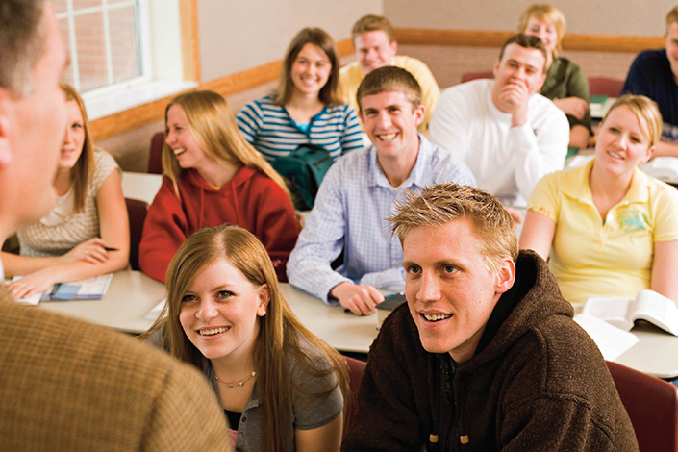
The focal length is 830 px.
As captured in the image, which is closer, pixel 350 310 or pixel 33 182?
pixel 33 182

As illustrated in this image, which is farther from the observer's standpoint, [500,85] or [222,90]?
[222,90]

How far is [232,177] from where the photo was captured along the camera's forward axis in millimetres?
3139

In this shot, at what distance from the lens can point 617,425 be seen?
158 cm

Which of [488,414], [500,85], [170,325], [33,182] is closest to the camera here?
[33,182]

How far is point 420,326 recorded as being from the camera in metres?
1.64

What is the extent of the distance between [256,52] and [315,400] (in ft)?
13.4

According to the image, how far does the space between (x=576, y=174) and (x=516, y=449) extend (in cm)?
151

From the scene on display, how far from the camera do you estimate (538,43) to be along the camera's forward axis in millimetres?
3716

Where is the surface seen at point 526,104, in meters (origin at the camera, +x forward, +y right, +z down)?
(3.67, 0.84, -0.54)

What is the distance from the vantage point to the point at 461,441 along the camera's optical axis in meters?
1.67

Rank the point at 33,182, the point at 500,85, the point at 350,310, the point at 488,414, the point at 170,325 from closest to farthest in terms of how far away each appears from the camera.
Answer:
the point at 33,182
the point at 488,414
the point at 170,325
the point at 350,310
the point at 500,85

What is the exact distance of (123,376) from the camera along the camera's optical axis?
1.95 ft

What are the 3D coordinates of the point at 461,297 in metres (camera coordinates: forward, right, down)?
(1.62, 0.24, 0.14)

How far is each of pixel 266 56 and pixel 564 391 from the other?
461 centimetres

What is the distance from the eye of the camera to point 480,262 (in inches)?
64.1

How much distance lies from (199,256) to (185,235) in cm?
117

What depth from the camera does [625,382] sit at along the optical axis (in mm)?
1836

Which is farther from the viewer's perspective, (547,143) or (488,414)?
(547,143)

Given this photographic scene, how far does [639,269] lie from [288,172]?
65.7 inches

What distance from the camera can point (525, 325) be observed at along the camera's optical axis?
159 centimetres

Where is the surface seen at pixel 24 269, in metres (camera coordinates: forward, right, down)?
(2.92, -1.11, 0.15)

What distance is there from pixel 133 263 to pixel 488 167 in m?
1.62
